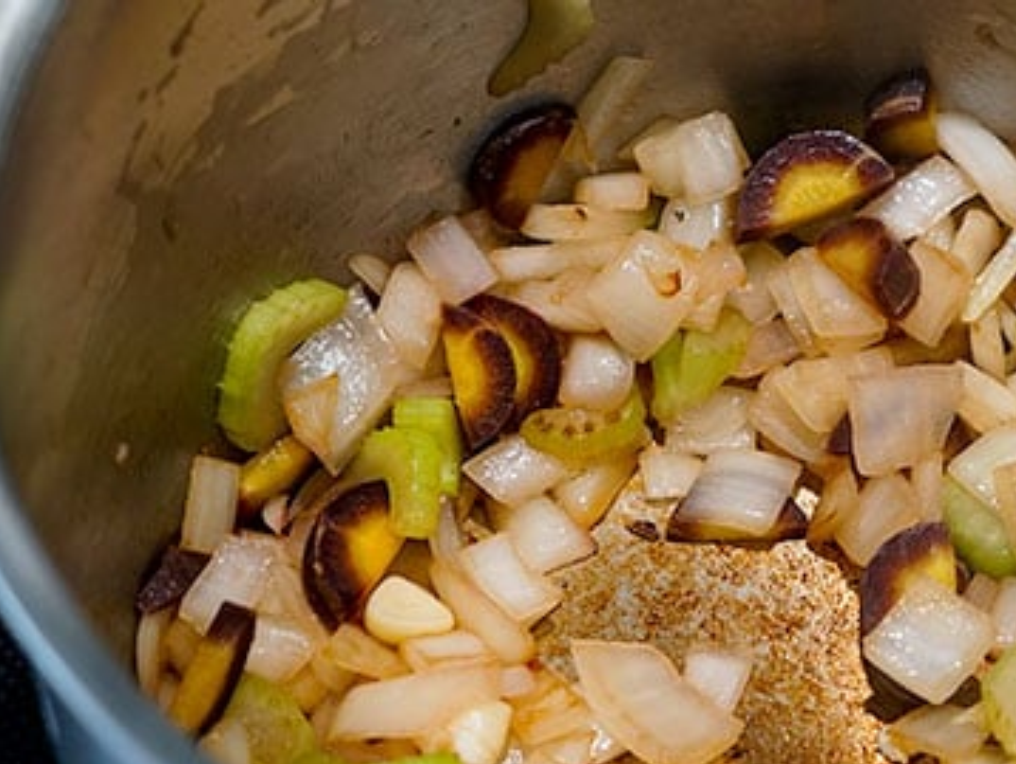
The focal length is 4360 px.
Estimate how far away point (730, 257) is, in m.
0.586
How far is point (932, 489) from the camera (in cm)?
57.1
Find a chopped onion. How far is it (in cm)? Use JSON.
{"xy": [412, 702], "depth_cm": 54.5}
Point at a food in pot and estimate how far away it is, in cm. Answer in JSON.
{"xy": [886, 555], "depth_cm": 56.1}
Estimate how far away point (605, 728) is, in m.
0.551
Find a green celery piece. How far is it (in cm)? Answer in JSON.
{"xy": [268, 356], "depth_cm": 56.8}
